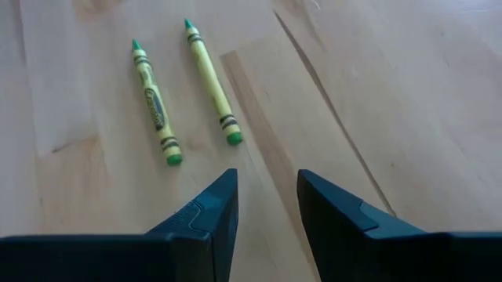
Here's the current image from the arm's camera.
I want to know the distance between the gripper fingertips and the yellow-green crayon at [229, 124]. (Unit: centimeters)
4.5 centimetres
